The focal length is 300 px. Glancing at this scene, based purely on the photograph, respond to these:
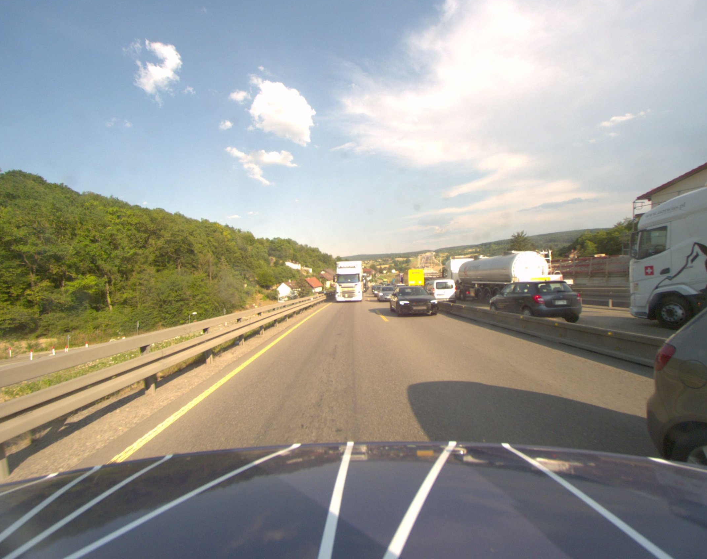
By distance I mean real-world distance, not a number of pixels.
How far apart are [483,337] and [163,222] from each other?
86717mm

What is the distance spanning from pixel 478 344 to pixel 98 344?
6113 cm

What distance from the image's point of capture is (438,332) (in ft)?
32.6

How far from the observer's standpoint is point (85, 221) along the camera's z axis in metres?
56.2

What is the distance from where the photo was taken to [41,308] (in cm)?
4792

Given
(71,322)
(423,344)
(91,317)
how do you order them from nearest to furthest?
(423,344)
(71,322)
(91,317)

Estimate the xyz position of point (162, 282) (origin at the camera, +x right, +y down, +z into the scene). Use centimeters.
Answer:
(-3868, 78, 6090)

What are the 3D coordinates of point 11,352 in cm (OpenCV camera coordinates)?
(-4900, 1050, 4248)

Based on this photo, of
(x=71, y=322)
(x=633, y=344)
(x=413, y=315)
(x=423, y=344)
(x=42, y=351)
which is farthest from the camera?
(x=71, y=322)

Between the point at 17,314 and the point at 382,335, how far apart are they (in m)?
58.8

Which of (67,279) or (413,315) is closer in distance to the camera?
(413,315)

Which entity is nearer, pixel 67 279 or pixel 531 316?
pixel 531 316

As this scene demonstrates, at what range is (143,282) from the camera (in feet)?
197

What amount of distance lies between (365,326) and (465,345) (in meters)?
4.86

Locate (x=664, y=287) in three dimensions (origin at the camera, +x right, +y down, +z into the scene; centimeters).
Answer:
(854, 23, 834)

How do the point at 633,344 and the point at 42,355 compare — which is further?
the point at 42,355

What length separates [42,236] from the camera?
157 feet

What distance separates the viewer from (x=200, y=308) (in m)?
68.6

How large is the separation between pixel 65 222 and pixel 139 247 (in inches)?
479

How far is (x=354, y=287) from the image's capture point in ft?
92.6

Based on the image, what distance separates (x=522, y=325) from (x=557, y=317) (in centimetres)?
172

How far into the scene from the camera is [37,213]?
1784 inches

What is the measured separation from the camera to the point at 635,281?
364 inches
